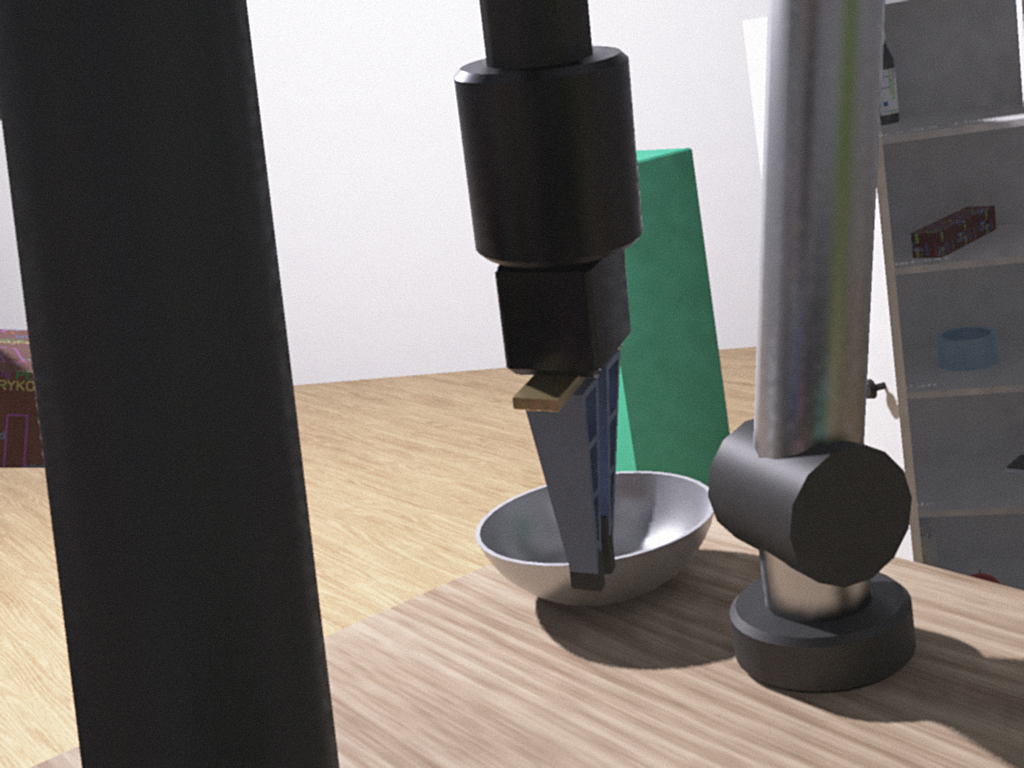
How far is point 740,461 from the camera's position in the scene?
2.485 feet

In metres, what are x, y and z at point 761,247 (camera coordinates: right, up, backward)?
(0.140, 0.077, -0.730)

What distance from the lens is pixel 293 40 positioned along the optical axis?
4138 mm

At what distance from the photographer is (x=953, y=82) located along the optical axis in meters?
2.065

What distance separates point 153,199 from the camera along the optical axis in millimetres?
209

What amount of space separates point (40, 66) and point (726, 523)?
2.029ft

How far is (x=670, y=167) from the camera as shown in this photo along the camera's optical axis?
2.485 metres

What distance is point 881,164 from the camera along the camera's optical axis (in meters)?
1.633

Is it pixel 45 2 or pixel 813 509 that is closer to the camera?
pixel 45 2

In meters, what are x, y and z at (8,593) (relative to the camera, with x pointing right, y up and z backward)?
(-1.153, -0.480, -2.978)

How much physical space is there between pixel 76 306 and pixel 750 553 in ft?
2.564

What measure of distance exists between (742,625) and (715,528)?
0.237 meters

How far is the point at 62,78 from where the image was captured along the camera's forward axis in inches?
8.19

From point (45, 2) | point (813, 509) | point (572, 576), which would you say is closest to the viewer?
point (45, 2)

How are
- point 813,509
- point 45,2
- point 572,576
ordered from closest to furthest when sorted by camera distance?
point 45,2 < point 572,576 < point 813,509

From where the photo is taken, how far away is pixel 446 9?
3.953 metres

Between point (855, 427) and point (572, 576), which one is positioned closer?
point (572, 576)

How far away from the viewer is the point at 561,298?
1.760 ft

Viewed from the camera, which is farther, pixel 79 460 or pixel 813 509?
pixel 813 509

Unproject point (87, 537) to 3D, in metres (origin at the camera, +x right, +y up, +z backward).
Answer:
(-0.069, -0.025, -0.211)

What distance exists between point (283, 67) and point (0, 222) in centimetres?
130.4

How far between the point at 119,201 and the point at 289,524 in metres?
0.060
